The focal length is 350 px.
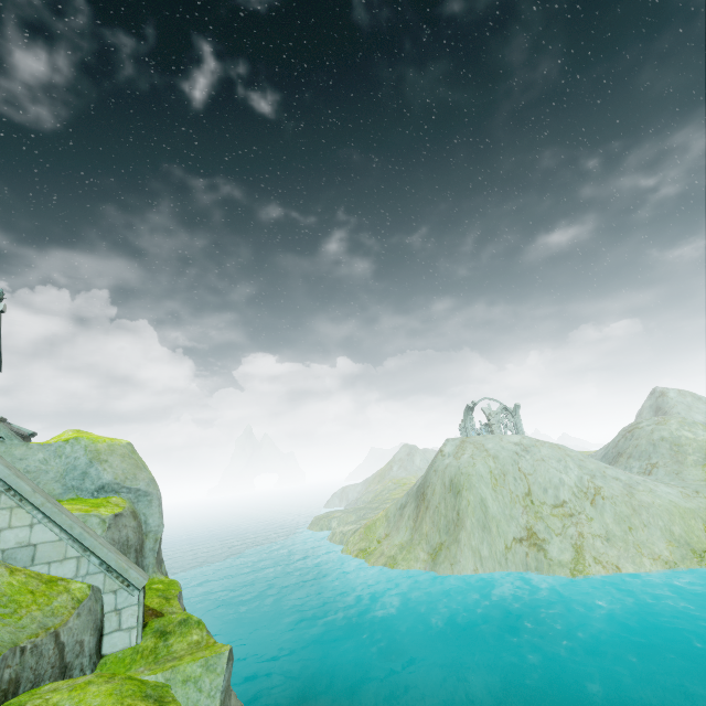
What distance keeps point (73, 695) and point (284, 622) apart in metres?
25.0

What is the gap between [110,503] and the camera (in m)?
10.7

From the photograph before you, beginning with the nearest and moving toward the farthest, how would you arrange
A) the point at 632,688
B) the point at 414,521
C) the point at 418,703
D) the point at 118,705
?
the point at 118,705, the point at 632,688, the point at 418,703, the point at 414,521

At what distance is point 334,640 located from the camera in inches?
850

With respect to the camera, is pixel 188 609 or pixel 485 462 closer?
pixel 485 462

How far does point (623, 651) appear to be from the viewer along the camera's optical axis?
1622 cm

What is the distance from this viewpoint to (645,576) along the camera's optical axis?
18.9 metres

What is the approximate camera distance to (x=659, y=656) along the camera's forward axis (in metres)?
15.6

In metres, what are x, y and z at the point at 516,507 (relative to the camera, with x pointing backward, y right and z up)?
(-24.28, 11.27, -10.66)

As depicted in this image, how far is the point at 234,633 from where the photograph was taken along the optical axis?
971 inches

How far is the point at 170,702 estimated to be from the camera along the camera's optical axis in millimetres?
5289

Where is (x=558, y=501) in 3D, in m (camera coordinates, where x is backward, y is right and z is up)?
(-23.78, 13.86, -10.00)

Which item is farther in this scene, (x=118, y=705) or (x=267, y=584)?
(x=267, y=584)

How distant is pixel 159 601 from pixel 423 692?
1514 centimetres

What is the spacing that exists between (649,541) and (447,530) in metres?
11.7

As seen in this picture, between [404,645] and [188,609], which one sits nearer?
[404,645]

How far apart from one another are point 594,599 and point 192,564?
255 ft

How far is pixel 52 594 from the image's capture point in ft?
21.4

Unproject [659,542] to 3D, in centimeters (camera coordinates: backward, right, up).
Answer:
(-2023, 1755, -1084)

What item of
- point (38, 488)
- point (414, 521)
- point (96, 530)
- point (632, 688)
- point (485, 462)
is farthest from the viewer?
point (414, 521)

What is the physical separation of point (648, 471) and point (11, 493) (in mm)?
35958

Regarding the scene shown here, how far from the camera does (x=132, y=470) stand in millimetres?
12016

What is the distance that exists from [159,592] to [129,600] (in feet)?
10.6
